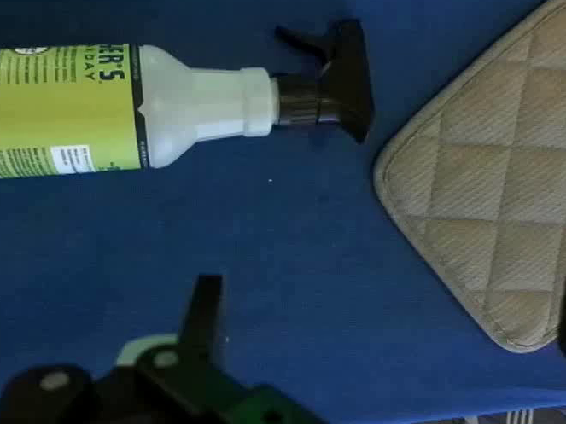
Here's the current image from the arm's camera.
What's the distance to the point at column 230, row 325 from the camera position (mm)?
Somewhere near 437 mm.

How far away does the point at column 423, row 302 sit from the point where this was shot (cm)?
Approximately 45.5 cm.

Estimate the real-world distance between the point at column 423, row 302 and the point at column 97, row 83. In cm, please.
About 27.2 cm, straight-line.

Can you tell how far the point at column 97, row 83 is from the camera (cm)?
Roughly 32.2 cm.

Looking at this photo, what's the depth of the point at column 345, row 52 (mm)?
It's roughly 378 mm from the lens.

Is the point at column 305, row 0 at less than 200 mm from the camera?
no

